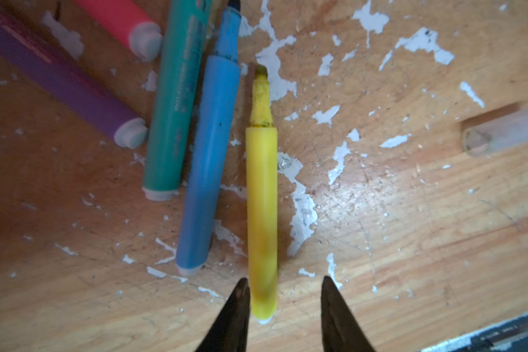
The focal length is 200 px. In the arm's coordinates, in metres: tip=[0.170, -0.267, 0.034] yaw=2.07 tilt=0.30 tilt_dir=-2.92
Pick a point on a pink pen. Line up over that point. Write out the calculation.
Pink pen: at (119, 15)
Going straight down, the gripper lands at: (277, 269)
Offset right in the picture ≈ -0.064 m
Offset up in the picture ≈ 0.111 m
Picture right, in the arm's axes = (cos(yaw), sin(yaw)) = (cos(2.07), sin(2.07)) = (-0.479, 0.878)
Picture up, in the arm's axes = (-sin(yaw), cos(yaw)) = (-0.878, -0.479)
Move = offset right × picture right + offset up × picture up = -0.064 × (-0.479, 0.878) + 0.111 × (-0.878, -0.479) = (-0.067, -0.109) m
New position = tip + move = (0.170, -0.267) + (-0.067, -0.109) = (0.103, -0.376) m
Distance to move = √((-0.067)² + (-0.109)²) = 0.128 m
Lined up already (within 0.02 m)? 0.128 ≥ 0.02, so no
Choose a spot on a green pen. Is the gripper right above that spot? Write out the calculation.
Green pen: at (185, 34)
Going straight down, the gripper lands at: (277, 269)
Offset right in the picture ≈ -0.038 m
Offset up in the picture ≈ 0.105 m
Picture right, in the arm's axes = (cos(yaw), sin(yaw)) = (cos(2.07), sin(2.07)) = (-0.479, 0.878)
Picture up, in the arm's axes = (-sin(yaw), cos(yaw)) = (-0.878, -0.479)
Move = offset right × picture right + offset up × picture up = -0.038 × (-0.479, 0.878) + 0.105 × (-0.878, -0.479) = (-0.074, -0.084) m
New position = tip + move = (0.170, -0.267) + (-0.074, -0.084) = (0.096, -0.351) m
Distance to move = √((-0.074)² + (-0.084)²) = 0.112 m
Lined up (within 0.02 m)? 0.112 ≥ 0.02, so no
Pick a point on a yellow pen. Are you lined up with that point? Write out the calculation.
Yellow pen: at (261, 133)
Going straight down, the gripper lands at: (277, 269)
Offset right in the picture ≈ -0.007 m
Offset up in the picture ≈ 0.068 m
Picture right, in the arm's axes = (cos(yaw), sin(yaw)) = (cos(2.07), sin(2.07)) = (-0.479, 0.878)
Picture up, in the arm's axes = (-sin(yaw), cos(yaw)) = (-0.878, -0.479)
Move = offset right × picture right + offset up × picture up = -0.007 × (-0.479, 0.878) + 0.068 × (-0.878, -0.479) = (-0.056, -0.039) m
New position = tip + move = (0.170, -0.267) + (-0.056, -0.039) = (0.114, -0.306) m
Distance to move = √((-0.056)² + (-0.039)²) = 0.068 m
Lined up (within 0.02 m)? 0.068 ≥ 0.02, so no
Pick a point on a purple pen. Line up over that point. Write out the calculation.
Purple pen: at (49, 75)
Going straight down, the gripper lands at: (277, 269)
Offset right in the picture ≈ -0.093 m
Offset up in the picture ≈ 0.088 m
Picture right, in the arm's axes = (cos(yaw), sin(yaw)) = (cos(2.07), sin(2.07)) = (-0.479, 0.878)
Picture up, in the arm's axes = (-sin(yaw), cos(yaw)) = (-0.878, -0.479)
Move = offset right × picture right + offset up × picture up = -0.093 × (-0.479, 0.878) + 0.088 × (-0.878, -0.479) = (-0.033, -0.124) m
New position = tip + move = (0.170, -0.267) + (-0.033, -0.124) = (0.137, -0.391) m
Distance to move = √((-0.033)² + (-0.124)²) = 0.128 m
Lined up already (within 0.02 m)? 0.128 ≥ 0.02, so no
